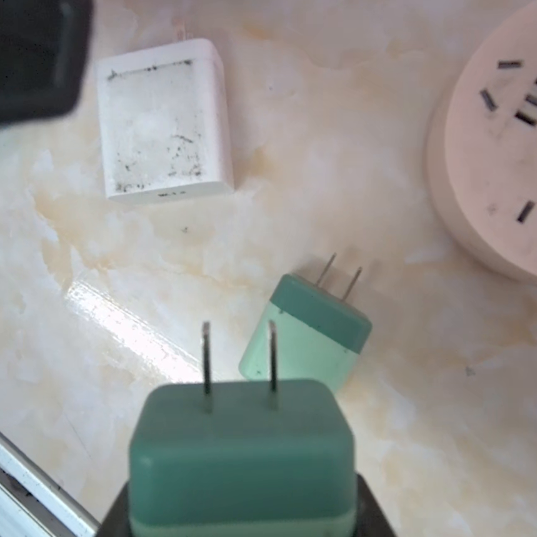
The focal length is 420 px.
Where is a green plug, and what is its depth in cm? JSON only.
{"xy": [324, 329], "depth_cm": 16.7}
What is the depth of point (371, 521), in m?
0.078
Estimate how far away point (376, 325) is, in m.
0.189
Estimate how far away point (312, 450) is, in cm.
6.6
